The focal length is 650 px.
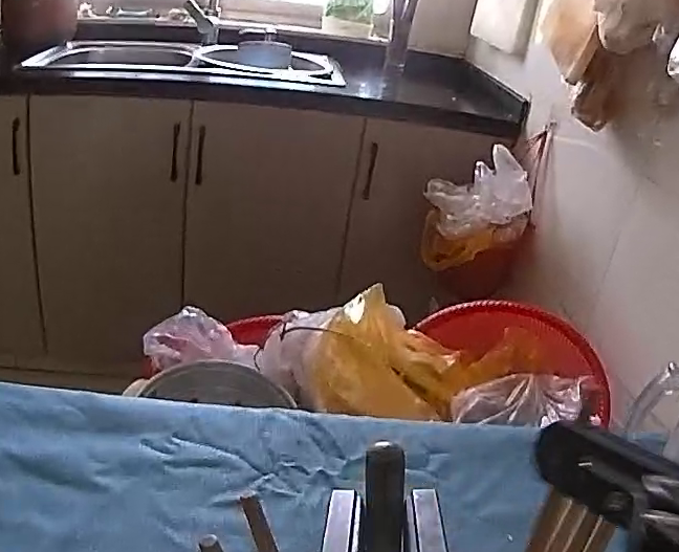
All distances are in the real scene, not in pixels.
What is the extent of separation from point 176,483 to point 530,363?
2.078 ft

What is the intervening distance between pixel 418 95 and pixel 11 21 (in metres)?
1.089

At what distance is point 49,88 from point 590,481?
1380mm

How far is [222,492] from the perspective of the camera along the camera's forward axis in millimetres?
436

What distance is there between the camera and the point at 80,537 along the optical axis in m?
0.375

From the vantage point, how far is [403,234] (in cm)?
147.8

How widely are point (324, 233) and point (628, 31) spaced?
0.836m

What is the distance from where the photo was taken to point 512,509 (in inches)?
18.18

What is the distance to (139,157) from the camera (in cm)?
134.3

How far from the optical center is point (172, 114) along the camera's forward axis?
1307 millimetres

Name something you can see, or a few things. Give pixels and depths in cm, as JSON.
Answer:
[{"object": "blue cloth", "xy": [24, 484], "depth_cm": 40.3}]

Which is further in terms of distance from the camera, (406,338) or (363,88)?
(363,88)

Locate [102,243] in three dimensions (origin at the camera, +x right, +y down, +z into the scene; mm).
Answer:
(-552, -83, 1431)

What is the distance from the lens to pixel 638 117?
0.909 metres

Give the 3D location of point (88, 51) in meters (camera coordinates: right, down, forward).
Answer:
(-0.636, -0.576, 1.479)

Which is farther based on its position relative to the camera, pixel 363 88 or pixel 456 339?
pixel 363 88

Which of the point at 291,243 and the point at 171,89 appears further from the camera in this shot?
the point at 291,243

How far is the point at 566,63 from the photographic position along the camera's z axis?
3.122 ft
